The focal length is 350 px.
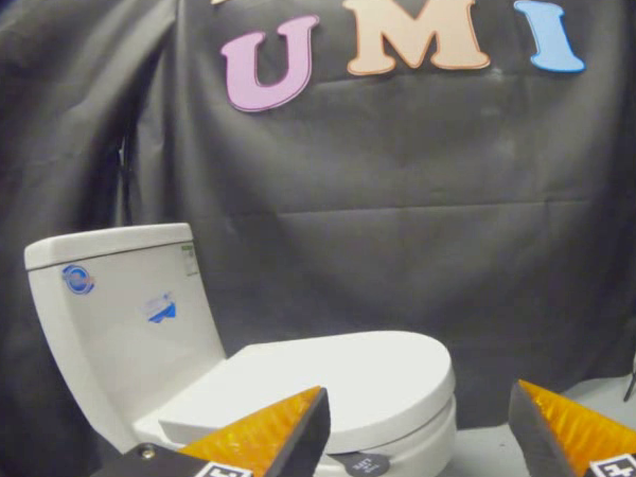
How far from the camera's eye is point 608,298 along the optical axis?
685 mm

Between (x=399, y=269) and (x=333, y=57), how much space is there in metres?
0.67

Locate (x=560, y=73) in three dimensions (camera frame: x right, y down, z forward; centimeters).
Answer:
(58.3, -52.6, 65.2)

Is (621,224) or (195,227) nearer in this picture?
(621,224)

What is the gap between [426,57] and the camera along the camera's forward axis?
29.72 inches

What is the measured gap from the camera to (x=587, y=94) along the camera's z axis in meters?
0.62

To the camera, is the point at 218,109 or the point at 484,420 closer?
the point at 484,420

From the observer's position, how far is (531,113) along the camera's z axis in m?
0.69

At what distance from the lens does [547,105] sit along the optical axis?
674mm

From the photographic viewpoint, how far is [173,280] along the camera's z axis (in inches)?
24.98

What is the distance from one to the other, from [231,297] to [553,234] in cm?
88.6

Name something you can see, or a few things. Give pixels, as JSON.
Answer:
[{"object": "tank", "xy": [120, 322]}, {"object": "small dark round tag", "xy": [366, 465]}]

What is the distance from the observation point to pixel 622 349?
716mm

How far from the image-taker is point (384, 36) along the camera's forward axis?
2.556 ft

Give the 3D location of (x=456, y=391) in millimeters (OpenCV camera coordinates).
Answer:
(349, 478, 797)

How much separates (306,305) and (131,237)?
51.9 centimetres

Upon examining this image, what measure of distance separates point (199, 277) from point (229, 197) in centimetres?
32.3
